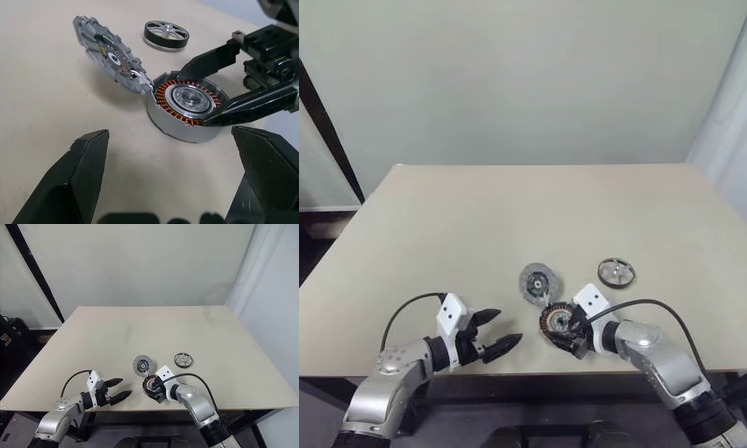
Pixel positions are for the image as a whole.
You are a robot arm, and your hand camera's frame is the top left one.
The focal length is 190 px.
Find the distance between the lid at (110,53) and the camera. (Unit: centimeters) Just the number.
17.8
So how far away from us is the point at (128,137) in this picture (centimeters)? Just the number.
18.1
what is distance between the lid at (110,53) and the point at (152,91)
(Unit: centimeters) Just the number.
5.6
I want to know how far the point at (86,85) is from the camera. (Unit: centimeters) Just the number.
22.1
What's the camera's distance to the point at (77,93) (centimeters)? Just the number.
21.0
Distance of the point at (86,85) relative to the point at (286,36) (centimeters)? Just the number.
20.2
